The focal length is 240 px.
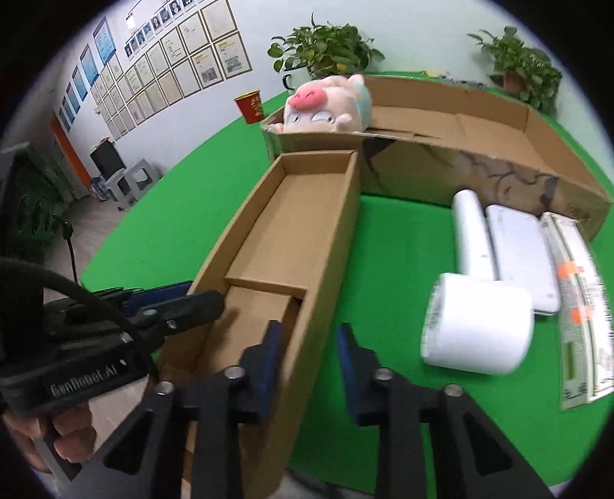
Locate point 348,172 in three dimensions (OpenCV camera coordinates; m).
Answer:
(0.031, -0.075, 0.180)

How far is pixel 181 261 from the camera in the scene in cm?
25.3

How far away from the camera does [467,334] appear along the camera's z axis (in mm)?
94

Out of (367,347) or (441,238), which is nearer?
(367,347)

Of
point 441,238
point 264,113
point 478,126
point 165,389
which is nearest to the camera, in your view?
point 165,389

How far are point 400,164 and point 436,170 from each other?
0.114 feet

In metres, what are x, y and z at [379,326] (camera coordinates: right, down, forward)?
(0.050, 0.044, 0.162)

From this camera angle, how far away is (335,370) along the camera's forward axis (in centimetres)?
14.9

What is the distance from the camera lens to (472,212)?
6.49 inches

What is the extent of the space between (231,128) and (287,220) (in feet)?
1.866

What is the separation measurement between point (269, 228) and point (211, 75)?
170.8 cm

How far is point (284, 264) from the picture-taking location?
0.162 m

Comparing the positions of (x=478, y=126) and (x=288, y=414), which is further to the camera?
(x=478, y=126)

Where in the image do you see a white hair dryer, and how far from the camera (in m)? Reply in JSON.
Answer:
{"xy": [476, 307], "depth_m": 0.099}

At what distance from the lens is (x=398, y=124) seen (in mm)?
345

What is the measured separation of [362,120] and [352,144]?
9.4cm

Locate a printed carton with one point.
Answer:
(579, 291)

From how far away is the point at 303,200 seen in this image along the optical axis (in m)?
0.202

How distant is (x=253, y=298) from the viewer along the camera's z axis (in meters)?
0.157

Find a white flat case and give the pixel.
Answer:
(518, 252)
